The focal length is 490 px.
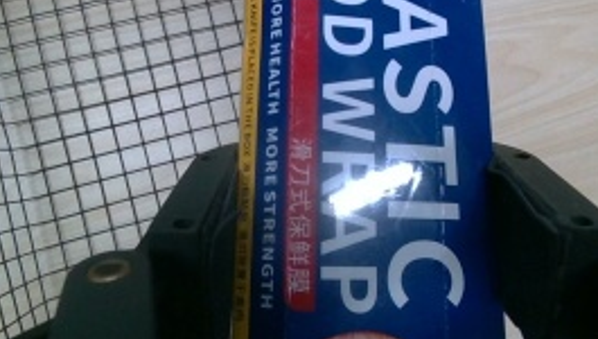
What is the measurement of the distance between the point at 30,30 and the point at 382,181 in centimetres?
24.0

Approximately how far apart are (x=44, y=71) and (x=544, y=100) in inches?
11.00

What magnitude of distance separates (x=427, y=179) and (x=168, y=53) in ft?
0.68

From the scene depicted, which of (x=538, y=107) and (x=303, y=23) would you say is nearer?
(x=303, y=23)

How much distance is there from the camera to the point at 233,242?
86 mm

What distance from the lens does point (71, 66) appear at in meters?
0.26

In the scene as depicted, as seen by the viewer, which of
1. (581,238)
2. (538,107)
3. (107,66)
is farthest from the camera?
(538,107)

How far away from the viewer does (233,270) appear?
3.40 inches

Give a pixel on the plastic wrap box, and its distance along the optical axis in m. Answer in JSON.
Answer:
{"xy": [377, 159], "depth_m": 0.089}

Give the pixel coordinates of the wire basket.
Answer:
(48, 82)

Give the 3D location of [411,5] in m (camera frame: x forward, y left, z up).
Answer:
(0.098, -0.023, 0.033)

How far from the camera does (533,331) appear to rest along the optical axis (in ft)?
0.26

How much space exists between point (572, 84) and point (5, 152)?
0.32 m

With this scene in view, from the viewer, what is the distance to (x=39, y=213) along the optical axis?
25.7cm

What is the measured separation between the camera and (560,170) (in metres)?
0.28

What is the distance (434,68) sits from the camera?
0.10 meters

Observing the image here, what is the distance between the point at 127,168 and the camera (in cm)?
26.3

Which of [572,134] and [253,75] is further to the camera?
[572,134]

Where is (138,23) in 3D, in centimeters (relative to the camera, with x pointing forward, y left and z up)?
(26.2, 8.6, 7.8)
